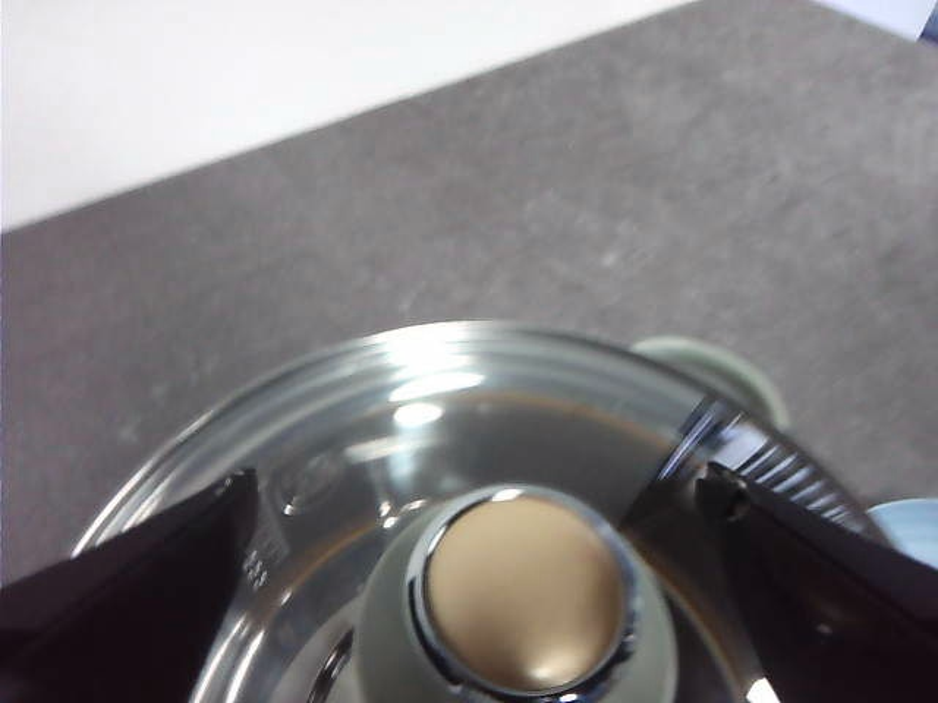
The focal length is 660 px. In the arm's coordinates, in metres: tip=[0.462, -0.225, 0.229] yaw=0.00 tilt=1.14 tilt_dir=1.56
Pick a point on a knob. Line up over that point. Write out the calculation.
Knob: at (526, 593)
Spot straight below the gripper: (479, 522)
Gap right in the picture ~ 0.009 m
Gap up in the picture ~ -0.016 m
Picture right, in the arm's axes = (cos(yaw), sin(yaw)) = (cos(0.00), sin(0.00)) = (1.000, 0.000)
Picture up, in the arm's axes = (-sin(yaw), cos(yaw)) = (0.000, 1.000)
Move = gap right * picture right + gap up * picture up = 0.009 * (1.000, 0.000) + (-0.016) * (0.000, 1.000) = (0.009, -0.016) m
Goal = tip + move = (0.462, -0.225) + (0.009, -0.016) = (0.471, -0.241) m
Length of the move = sqrt(0.009**2 + (-0.016)**2) = 0.018 m
Lined up before moving (within 0.02 m)? 0.018 < 0.02, so yes
